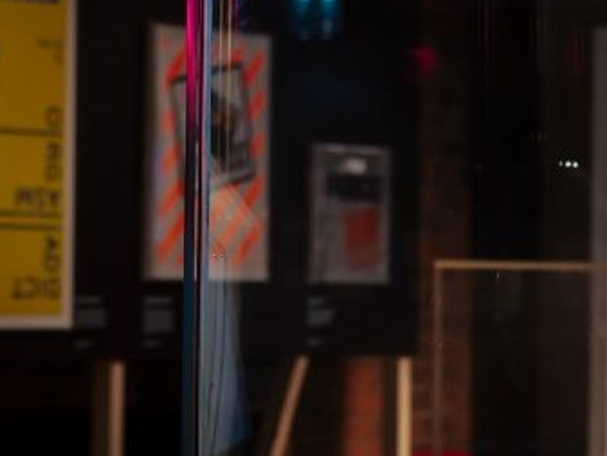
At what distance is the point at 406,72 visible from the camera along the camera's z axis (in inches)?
189

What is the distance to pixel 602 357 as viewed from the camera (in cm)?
302

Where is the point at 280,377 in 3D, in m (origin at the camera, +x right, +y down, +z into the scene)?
(-0.05, 0.29, 4.10)

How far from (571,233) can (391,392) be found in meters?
1.77

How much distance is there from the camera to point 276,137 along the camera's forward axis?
14.6 feet

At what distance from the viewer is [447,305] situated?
3.45 m

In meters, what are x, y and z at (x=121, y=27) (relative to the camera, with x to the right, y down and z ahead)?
(-0.41, -0.46, 4.79)

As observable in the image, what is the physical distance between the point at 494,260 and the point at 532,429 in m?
0.28

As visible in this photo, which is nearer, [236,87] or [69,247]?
[236,87]

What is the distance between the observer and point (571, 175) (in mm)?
3223

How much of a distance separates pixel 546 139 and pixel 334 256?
164 centimetres

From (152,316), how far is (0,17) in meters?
0.75

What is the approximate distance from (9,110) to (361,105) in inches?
30.8

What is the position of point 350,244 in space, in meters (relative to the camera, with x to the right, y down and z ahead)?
(0.11, 0.04, 4.69)

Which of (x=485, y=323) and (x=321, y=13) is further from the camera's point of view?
(x=321, y=13)

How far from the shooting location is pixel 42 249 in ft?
15.3

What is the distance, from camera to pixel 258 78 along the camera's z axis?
4.15 metres

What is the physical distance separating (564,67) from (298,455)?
1.55 metres

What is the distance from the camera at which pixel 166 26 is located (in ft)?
15.8

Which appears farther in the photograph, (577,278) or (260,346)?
(260,346)

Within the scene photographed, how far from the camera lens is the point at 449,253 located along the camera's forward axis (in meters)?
3.45
